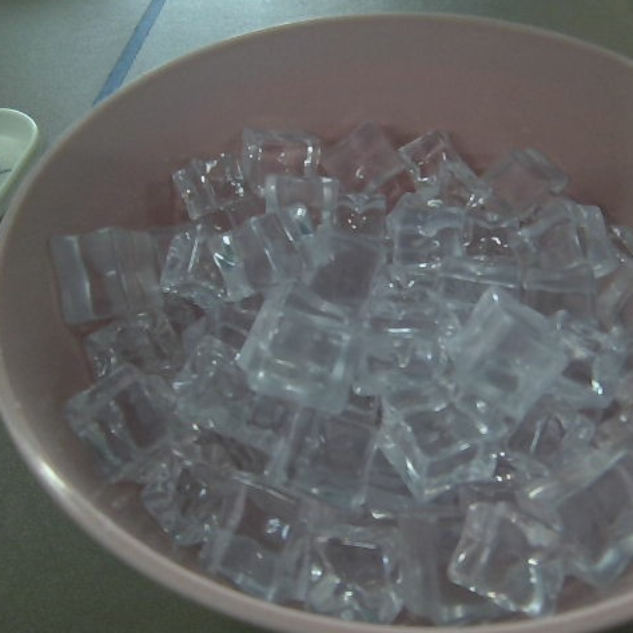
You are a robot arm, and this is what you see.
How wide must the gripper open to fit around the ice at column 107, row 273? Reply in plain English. The ice at column 107, row 273 is roughly 3.0 cm across.
